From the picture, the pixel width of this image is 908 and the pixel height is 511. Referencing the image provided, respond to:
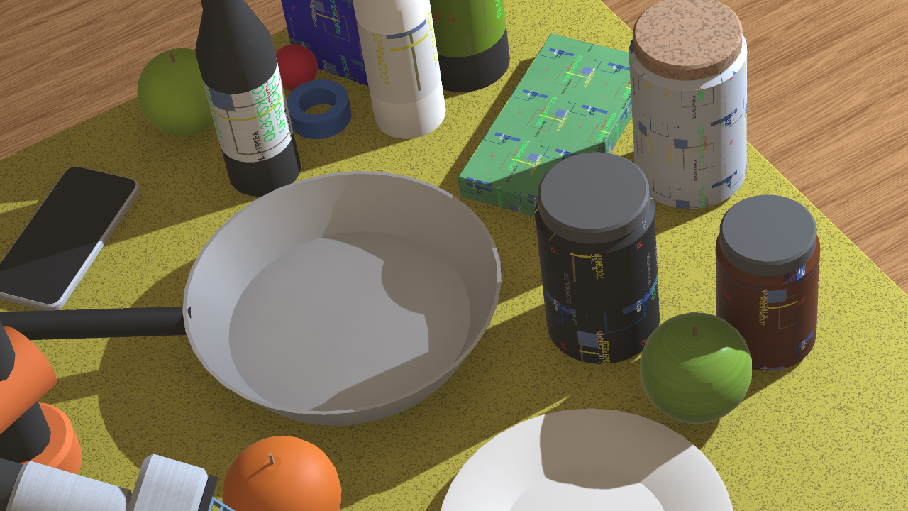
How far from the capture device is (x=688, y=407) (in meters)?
1.381

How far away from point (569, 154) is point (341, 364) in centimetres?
25.8

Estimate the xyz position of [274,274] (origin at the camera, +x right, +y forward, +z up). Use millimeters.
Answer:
(-140, 1557, -15)

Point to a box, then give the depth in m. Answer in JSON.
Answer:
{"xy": [550, 121], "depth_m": 1.611}

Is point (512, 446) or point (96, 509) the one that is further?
point (512, 446)

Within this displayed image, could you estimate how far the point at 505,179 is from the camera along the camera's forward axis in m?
1.573

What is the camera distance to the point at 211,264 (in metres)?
1.528

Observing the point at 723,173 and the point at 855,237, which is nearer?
the point at 723,173

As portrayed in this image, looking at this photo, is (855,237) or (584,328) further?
(855,237)

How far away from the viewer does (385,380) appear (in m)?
1.473

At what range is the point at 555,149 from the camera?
1.590 meters

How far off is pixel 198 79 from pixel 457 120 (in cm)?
21.5

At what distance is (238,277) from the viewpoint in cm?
154.6

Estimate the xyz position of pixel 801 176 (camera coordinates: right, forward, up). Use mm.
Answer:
(419, 2395, 95)

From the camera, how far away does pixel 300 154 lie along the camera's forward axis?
164.9 centimetres

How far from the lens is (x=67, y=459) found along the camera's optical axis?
56.19 inches

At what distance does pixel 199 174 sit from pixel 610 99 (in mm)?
344

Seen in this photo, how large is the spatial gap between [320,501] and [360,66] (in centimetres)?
46.9
